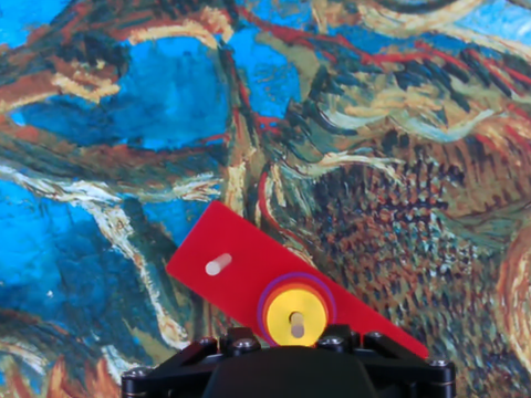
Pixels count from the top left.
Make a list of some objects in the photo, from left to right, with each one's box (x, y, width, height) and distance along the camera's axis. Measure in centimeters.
red peg board: [166, 201, 262, 157]; 34.3 cm
yellow ring: [266, 289, 61, 57]; 31.3 cm

